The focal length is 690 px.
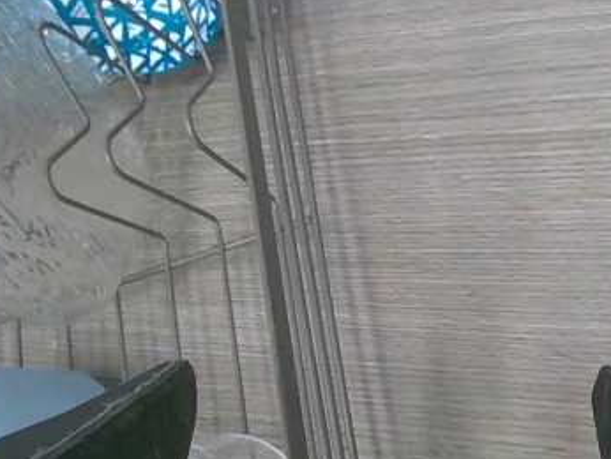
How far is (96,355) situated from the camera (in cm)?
36.1

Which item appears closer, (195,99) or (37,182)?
(37,182)

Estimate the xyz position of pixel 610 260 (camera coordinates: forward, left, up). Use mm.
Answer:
(259, -119, -12)

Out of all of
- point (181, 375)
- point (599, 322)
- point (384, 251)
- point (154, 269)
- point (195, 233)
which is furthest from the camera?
point (195, 233)

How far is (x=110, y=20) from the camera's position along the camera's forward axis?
34.7cm

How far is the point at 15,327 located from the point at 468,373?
9.86 inches

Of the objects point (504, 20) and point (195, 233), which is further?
point (195, 233)

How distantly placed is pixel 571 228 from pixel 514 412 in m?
0.077

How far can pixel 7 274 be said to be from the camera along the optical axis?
0.859 ft

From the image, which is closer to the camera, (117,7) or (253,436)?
(253,436)

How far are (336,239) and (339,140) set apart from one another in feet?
0.157

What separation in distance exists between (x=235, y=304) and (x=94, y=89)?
110 millimetres

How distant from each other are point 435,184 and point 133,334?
0.167 metres

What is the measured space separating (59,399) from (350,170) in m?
0.155

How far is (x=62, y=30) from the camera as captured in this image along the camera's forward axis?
30.0 cm

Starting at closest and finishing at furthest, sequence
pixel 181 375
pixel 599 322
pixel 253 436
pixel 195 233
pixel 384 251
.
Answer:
1. pixel 181 375
2. pixel 599 322
3. pixel 253 436
4. pixel 384 251
5. pixel 195 233

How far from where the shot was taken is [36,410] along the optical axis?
253 mm

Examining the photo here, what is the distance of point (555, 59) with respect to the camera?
29.2cm

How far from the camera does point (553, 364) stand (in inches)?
10.15

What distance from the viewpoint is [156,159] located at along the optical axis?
37.7cm

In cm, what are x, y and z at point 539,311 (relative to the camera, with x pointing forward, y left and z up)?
(26.6, -9.3, -3.3)

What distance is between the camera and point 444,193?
299mm

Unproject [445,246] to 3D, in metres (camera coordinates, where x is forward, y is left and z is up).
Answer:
(0.292, -0.060, -0.007)
